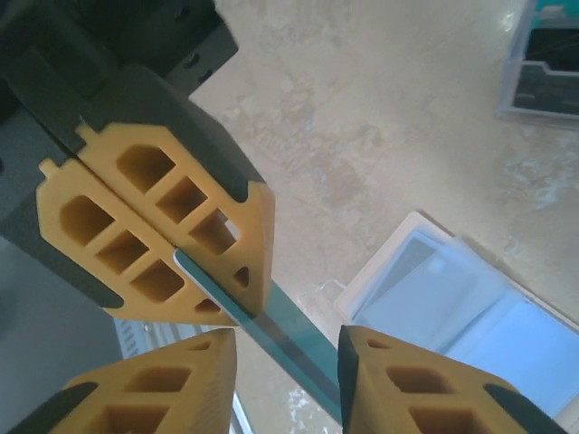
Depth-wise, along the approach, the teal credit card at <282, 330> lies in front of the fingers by 6 mm.
